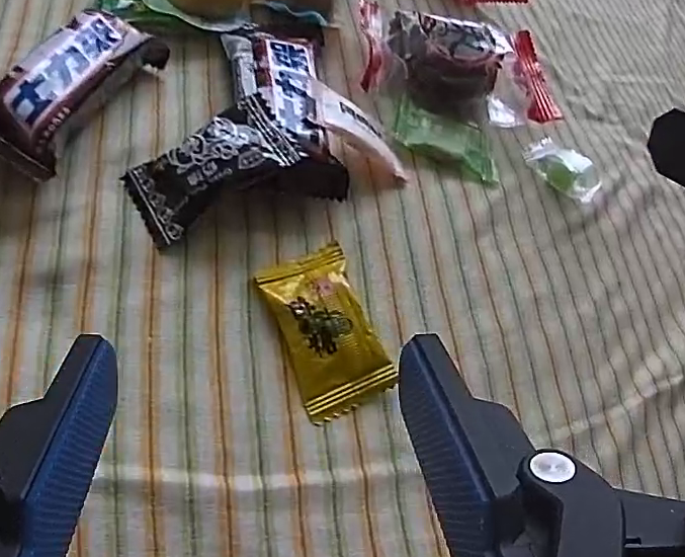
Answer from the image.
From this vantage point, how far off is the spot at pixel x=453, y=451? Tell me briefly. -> The spot at pixel x=453, y=451 appears at a camera distance of 8.9cm.
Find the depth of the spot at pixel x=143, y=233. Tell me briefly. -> From the lens, the spot at pixel x=143, y=233 is about 17.4cm away.
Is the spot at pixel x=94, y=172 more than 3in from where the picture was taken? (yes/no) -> yes
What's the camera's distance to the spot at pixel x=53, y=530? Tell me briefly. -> The spot at pixel x=53, y=530 lies at roughly 7.6cm from the camera.
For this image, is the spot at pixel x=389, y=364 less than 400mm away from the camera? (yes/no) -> yes
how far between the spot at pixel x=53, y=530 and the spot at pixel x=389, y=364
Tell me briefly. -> As the crow flies, the spot at pixel x=53, y=530 to the spot at pixel x=389, y=364 is 11.4cm.
